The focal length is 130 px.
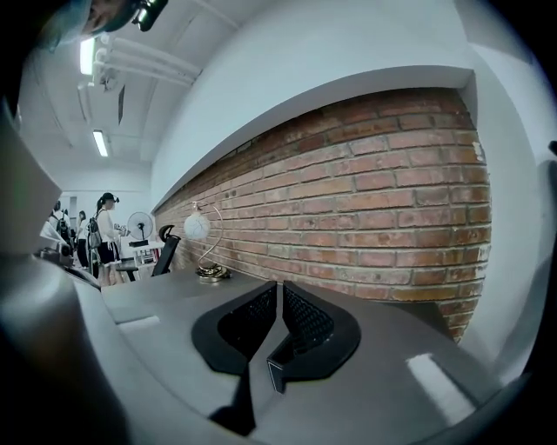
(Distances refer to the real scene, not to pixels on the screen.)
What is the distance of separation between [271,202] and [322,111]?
418mm

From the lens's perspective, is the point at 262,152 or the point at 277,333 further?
the point at 262,152

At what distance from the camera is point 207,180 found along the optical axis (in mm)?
884

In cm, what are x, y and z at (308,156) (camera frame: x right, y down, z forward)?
(10.8, -22.6, 44.9)

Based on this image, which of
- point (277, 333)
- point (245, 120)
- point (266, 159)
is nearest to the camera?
point (277, 333)

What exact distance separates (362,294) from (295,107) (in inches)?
26.19

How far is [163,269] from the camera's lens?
0.806 metres

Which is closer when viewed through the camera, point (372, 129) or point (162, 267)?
point (372, 129)

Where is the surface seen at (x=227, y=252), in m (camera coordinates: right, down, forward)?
(-0.316, 0.210, 0.765)

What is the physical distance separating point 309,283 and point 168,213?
7.654 feet

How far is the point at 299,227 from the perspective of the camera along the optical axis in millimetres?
483

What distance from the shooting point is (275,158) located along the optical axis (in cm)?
53.2

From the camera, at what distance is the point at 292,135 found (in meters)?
0.478

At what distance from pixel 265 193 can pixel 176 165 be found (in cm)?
110.4

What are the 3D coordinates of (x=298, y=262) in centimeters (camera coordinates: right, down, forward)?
(7.5, 17.4, 49.2)

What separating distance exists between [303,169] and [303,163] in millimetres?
24

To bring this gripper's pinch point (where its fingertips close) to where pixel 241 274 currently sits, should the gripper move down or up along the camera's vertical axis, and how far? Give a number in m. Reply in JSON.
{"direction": "down", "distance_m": 0.248}

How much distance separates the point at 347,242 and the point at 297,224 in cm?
18.9

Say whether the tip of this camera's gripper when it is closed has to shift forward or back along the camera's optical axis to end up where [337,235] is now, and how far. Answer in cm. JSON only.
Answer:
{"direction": "forward", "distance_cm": 30.0}

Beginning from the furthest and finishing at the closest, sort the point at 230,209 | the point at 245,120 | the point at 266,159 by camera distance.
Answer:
the point at 230,209
the point at 266,159
the point at 245,120

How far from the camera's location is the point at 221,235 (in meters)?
0.776

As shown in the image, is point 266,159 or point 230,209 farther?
point 230,209

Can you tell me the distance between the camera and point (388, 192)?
312 millimetres

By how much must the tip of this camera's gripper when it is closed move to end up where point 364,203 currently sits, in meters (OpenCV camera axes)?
(0.264, -0.097, 0.248)

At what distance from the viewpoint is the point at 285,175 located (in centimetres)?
50.8

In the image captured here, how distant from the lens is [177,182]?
99.3cm

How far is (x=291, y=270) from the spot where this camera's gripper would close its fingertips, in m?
0.439
